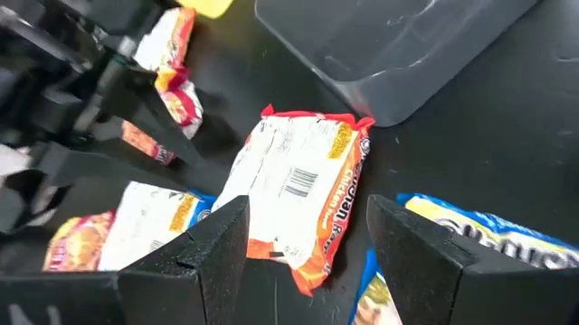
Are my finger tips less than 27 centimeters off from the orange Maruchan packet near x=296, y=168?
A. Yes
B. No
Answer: A. Yes
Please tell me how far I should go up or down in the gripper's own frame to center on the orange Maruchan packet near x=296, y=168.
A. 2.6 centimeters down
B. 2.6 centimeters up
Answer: A. 2.6 centimeters down
